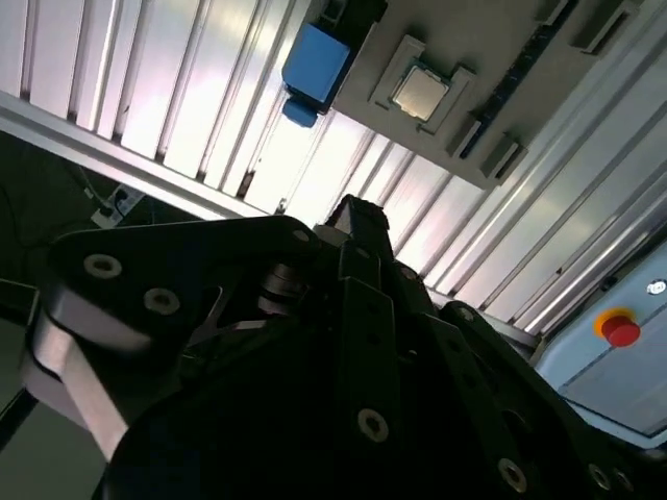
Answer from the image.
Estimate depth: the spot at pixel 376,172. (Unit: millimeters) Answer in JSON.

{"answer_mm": 375}

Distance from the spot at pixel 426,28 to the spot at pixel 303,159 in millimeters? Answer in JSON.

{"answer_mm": 144}

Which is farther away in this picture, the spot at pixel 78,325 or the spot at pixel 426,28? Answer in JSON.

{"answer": "spot at pixel 426,28"}

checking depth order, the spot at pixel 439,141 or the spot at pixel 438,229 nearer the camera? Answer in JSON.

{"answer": "spot at pixel 439,141"}

